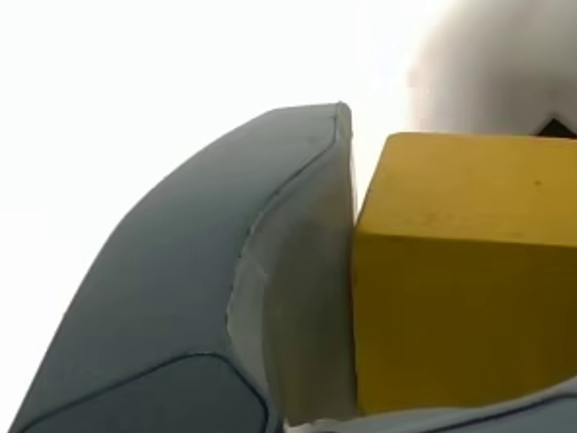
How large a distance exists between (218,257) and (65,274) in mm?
218

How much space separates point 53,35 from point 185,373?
0.635 ft

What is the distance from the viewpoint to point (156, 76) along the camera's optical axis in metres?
0.241

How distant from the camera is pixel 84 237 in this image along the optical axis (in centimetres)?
27.9

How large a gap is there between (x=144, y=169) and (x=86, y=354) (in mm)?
185

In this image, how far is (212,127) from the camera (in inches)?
9.67

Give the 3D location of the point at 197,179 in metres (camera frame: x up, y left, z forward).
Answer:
(0.005, 0.012, 0.099)

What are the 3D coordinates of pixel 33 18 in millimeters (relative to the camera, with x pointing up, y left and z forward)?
(62, 79, 241)

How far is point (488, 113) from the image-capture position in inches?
8.75

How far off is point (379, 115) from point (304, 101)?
0.078 feet

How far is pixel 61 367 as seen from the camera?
78 millimetres

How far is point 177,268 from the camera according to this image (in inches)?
3.39

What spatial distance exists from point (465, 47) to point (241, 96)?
7.1 centimetres

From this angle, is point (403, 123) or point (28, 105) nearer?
point (403, 123)

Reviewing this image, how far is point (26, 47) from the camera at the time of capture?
0.809 ft

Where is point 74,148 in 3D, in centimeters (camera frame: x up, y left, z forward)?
(2.3, 7.2, 26.2)

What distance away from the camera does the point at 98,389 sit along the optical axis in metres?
0.075

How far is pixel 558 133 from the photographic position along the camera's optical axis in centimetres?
22.0

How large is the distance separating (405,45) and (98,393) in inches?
6.56
